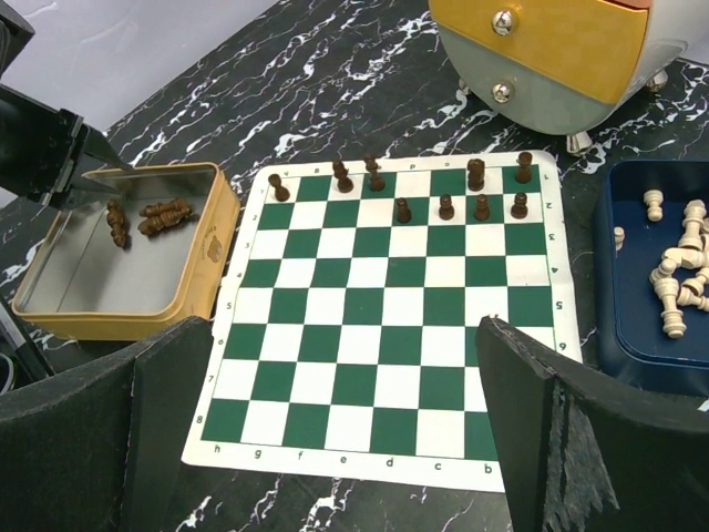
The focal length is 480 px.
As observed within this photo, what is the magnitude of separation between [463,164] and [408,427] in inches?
11.10

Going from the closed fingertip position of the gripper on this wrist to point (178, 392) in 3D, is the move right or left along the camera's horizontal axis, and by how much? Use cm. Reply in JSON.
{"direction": "left", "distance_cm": 4.1}

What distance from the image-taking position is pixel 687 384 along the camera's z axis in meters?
0.335

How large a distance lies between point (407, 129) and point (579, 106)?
0.198 meters

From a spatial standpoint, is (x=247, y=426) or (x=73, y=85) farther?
(x=73, y=85)

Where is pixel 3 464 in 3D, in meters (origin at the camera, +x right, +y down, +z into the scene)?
(-0.047, 0.026, 0.064)

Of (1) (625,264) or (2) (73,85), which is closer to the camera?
(1) (625,264)

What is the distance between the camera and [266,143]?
60.0 cm

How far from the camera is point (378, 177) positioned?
50.9cm

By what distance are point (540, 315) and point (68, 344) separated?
0.468 meters

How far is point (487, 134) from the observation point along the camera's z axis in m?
0.531

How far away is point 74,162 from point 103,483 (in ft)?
1.260

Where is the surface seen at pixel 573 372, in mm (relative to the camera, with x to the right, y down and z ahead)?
(44, 21, 95)

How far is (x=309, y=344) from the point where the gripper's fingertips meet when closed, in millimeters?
297

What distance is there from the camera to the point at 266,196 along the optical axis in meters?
0.549

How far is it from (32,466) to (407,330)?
0.369 m

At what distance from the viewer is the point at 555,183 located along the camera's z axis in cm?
47.6

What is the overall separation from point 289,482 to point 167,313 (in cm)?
17.9

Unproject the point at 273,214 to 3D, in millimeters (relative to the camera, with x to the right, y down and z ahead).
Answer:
(-90, -57, 533)

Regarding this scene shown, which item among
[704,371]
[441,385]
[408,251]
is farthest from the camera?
[408,251]

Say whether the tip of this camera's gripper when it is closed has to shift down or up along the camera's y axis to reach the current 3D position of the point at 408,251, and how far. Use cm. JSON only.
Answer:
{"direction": "up", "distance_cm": 3.4}

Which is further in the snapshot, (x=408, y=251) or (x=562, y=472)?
(x=408, y=251)

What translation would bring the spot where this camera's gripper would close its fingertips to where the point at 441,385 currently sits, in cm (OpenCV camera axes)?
(7.6, 7.9, 24.5)

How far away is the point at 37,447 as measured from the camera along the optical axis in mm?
70

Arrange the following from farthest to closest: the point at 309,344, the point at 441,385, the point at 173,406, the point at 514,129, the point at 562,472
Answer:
the point at 514,129 → the point at 309,344 → the point at 441,385 → the point at 173,406 → the point at 562,472

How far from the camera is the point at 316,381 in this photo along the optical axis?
1.372 feet

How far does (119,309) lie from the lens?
507 mm
